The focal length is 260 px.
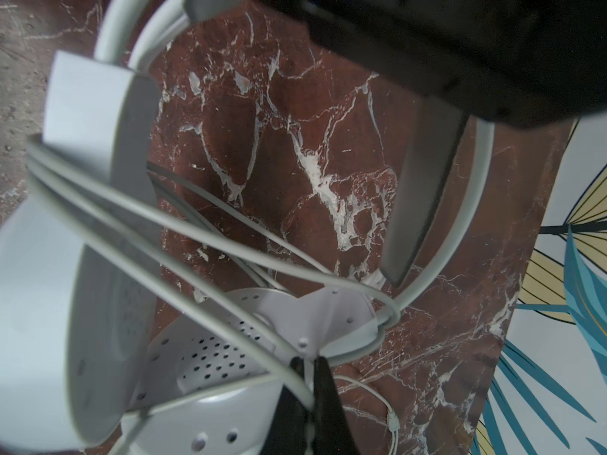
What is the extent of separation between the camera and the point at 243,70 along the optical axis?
18.0cm

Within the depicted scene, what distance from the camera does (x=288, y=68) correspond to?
187mm

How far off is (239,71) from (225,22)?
2.8cm

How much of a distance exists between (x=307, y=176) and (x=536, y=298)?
1.234ft

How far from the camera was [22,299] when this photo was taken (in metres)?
0.069

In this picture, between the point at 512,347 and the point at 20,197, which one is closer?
the point at 20,197

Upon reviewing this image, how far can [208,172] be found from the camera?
0.193 metres

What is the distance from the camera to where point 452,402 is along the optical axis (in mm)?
376

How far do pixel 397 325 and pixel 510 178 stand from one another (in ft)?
0.653

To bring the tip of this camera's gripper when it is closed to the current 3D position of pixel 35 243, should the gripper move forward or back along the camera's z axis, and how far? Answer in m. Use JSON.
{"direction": "back", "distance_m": 0.022}

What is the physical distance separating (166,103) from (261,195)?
0.087 m

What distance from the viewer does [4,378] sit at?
6.6cm

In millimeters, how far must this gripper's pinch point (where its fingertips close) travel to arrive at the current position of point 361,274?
176

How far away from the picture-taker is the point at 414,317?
301mm

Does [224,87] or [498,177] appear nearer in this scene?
[224,87]

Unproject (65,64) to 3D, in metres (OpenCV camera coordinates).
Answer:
(-0.071, -0.046, 0.076)

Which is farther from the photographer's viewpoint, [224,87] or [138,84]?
[224,87]

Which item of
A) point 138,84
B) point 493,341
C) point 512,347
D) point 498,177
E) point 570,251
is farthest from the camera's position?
point 512,347

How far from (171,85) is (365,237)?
194mm

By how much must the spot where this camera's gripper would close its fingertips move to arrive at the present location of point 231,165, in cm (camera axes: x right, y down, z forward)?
(-5.6, -9.3, 10.1)

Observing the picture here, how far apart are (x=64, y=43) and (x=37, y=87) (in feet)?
0.097

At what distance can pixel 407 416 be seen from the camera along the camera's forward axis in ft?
1.166

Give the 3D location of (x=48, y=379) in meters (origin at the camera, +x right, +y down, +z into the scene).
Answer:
(-0.069, 0.039, 0.071)

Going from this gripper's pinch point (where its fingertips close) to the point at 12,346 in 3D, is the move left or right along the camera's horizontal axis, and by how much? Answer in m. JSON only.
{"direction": "left", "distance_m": 0.074}

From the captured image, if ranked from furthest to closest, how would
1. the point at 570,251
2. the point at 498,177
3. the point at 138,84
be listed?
the point at 570,251 → the point at 498,177 → the point at 138,84

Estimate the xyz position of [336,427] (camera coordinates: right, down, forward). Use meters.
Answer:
(0.008, 0.046, 0.064)

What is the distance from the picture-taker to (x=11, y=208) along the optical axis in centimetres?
16.8
